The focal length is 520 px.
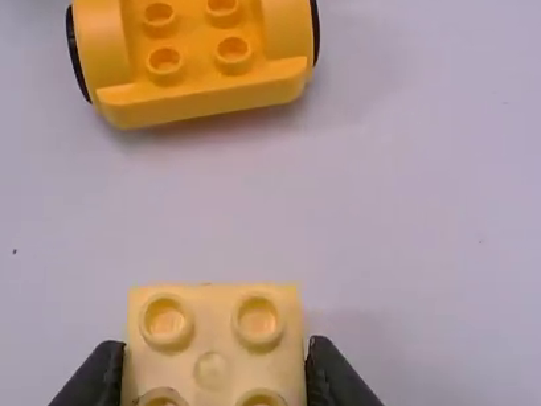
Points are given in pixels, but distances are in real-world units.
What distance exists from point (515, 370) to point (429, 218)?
1.43 inches

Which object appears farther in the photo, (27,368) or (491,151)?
(491,151)

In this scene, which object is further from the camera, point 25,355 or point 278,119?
point 278,119

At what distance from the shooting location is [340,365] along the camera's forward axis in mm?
82

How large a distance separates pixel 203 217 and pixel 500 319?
0.227 feet

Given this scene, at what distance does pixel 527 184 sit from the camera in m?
0.133

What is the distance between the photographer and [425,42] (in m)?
0.156

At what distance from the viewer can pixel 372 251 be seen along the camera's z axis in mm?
124

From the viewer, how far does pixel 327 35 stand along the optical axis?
0.157 m

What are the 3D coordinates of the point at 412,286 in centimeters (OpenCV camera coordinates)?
(3.1, 1.8, 12.0)

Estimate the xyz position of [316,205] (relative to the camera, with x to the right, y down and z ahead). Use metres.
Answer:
(0.011, 0.001, 0.129)

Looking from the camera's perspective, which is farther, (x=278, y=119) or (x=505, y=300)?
(x=278, y=119)

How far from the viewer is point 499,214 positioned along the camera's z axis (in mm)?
129

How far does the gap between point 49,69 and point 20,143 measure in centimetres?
2.7

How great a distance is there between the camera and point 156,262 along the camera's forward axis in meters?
0.120

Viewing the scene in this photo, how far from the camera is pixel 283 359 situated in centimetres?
9.4

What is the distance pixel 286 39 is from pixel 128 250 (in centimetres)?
6.2

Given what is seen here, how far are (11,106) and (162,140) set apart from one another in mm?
47

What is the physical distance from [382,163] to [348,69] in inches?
1.27

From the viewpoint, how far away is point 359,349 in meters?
0.113

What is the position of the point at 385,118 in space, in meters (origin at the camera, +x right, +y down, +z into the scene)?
(0.030, -0.023, 0.142)
